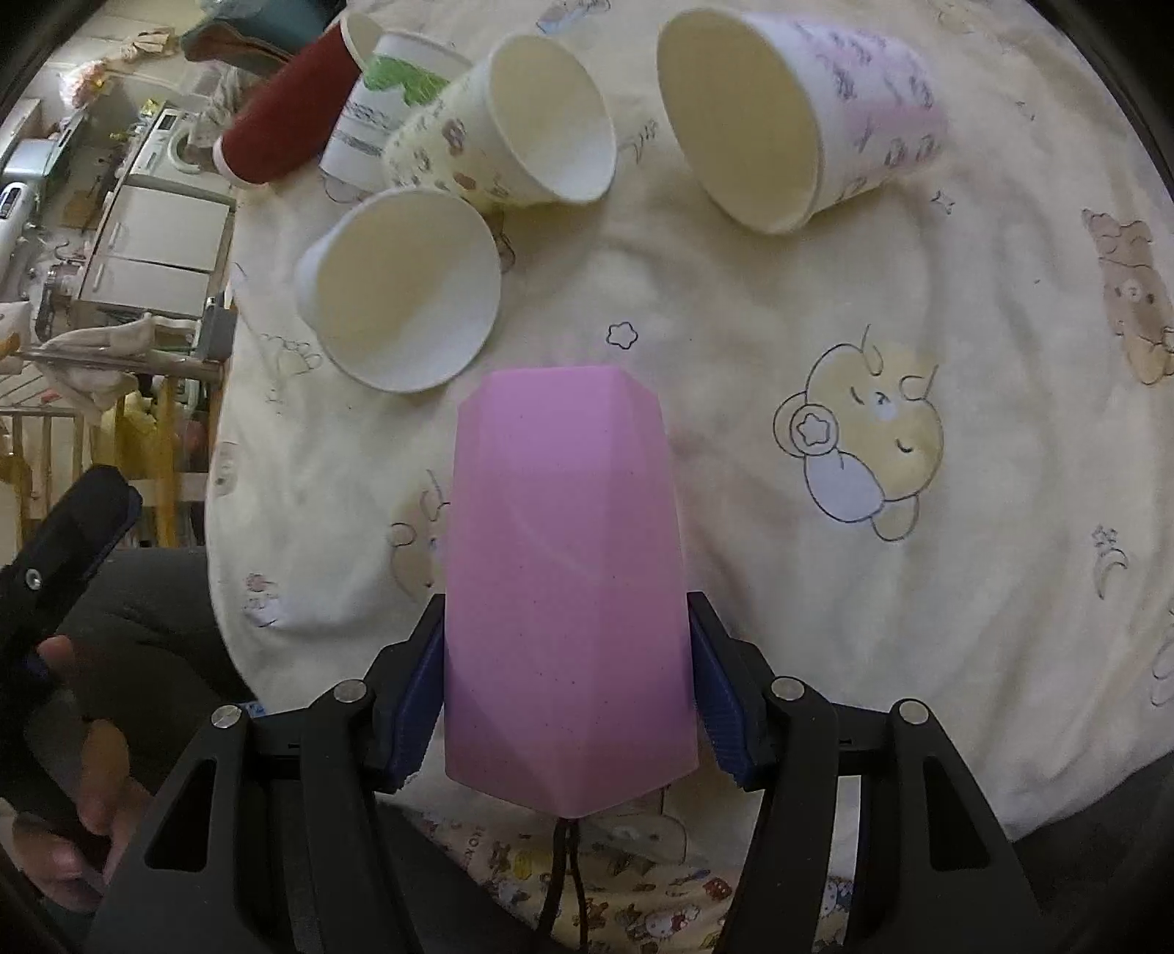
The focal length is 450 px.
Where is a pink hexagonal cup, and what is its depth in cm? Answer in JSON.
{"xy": [569, 664], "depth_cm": 8.3}
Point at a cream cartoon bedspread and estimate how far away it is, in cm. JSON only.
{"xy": [919, 402], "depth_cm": 9.3}
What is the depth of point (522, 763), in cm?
7.9
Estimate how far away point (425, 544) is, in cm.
15.1
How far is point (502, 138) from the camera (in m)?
0.098
